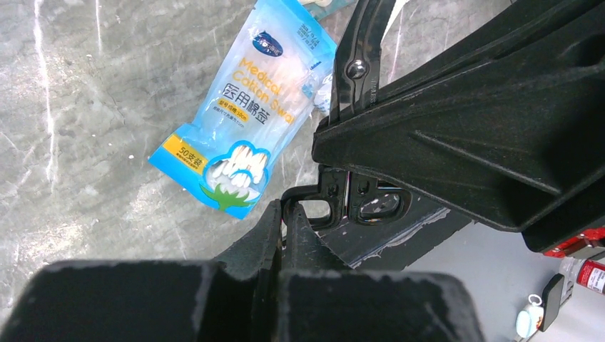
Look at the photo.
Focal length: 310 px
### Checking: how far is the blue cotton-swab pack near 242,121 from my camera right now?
232 millimeters

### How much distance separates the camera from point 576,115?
86 millimeters

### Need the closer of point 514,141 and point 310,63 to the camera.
Point 514,141

